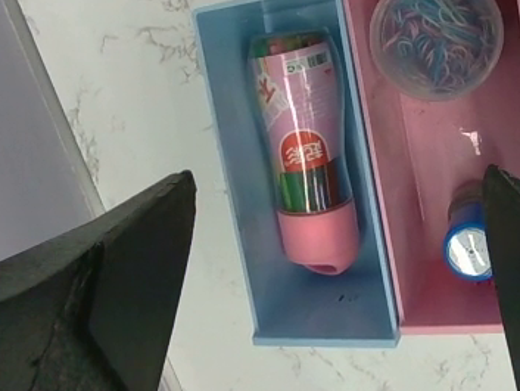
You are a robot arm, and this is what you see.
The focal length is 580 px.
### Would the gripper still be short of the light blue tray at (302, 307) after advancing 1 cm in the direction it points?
yes

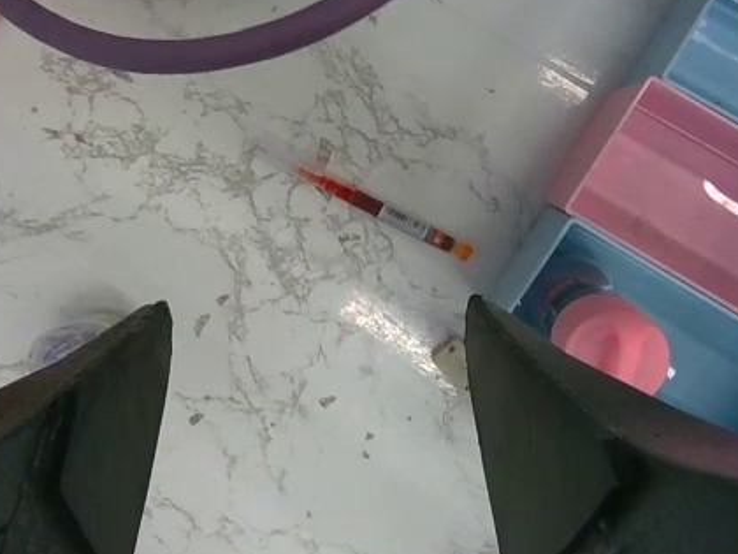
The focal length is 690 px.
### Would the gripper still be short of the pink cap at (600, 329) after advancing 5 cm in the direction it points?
yes

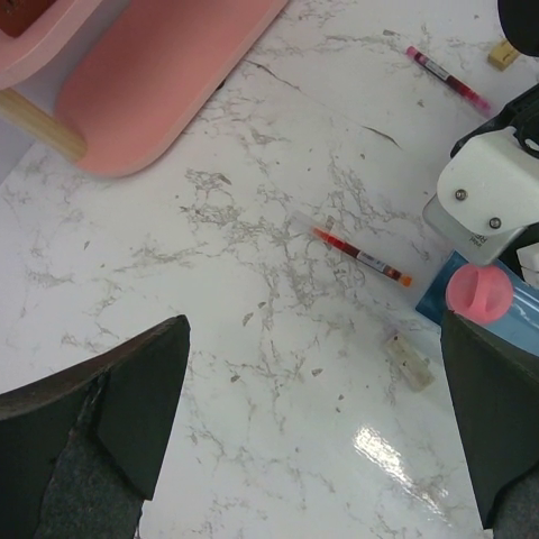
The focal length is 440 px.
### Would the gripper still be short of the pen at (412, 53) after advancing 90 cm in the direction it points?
no

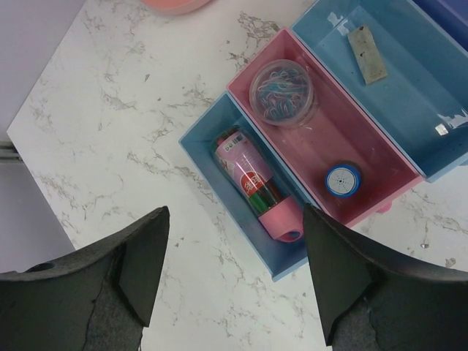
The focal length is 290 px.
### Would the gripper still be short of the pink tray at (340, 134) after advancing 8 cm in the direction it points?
yes

